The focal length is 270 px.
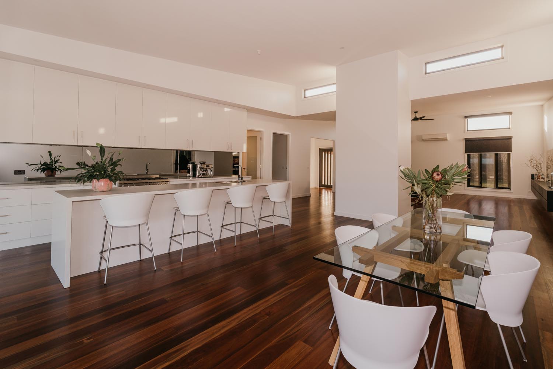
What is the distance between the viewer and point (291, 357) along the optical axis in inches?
68.7

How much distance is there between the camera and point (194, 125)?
6000 mm

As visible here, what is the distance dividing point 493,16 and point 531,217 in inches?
179

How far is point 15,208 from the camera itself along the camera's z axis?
3.80 metres

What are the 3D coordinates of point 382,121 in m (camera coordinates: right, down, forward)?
(2.15, -1.28, 5.55)

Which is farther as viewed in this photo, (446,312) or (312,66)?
(312,66)

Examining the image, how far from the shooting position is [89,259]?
301 cm

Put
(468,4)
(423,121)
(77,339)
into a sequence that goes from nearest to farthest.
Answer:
(77,339)
(468,4)
(423,121)

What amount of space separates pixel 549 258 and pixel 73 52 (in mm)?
7415

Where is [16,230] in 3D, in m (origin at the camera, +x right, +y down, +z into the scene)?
(-3.63, 0.65, 3.82)

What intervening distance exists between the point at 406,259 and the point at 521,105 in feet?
34.4

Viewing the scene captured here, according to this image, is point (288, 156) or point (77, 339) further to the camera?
point (288, 156)

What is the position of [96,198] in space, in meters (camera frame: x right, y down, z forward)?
(-1.85, 0.15, 2.79)

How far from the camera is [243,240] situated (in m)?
4.32

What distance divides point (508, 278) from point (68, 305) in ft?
10.5

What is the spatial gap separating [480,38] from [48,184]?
7.62 metres

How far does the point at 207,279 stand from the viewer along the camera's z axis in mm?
2889

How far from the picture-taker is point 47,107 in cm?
423

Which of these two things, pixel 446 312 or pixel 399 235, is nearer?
pixel 446 312

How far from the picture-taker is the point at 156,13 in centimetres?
371

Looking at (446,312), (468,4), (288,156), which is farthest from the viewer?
(288,156)

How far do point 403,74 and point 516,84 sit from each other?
1888mm

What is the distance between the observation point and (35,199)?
396 centimetres
